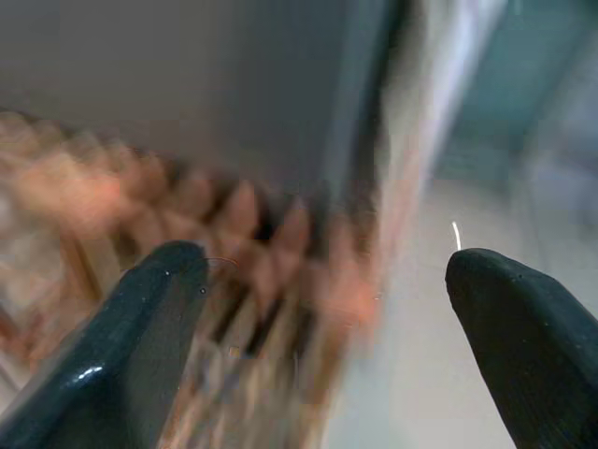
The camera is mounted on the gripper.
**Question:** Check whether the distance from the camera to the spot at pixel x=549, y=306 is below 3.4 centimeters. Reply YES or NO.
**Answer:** NO

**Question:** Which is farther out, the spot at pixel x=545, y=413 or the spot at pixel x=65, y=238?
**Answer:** the spot at pixel x=65, y=238

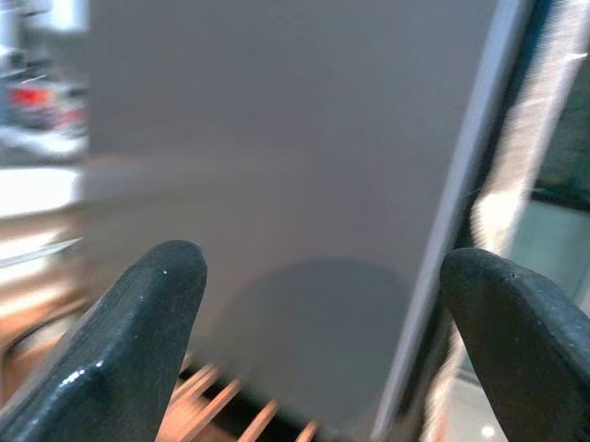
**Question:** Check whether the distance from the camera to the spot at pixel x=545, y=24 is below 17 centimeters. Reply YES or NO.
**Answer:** NO

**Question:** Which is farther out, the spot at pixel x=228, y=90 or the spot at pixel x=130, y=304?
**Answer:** the spot at pixel x=228, y=90

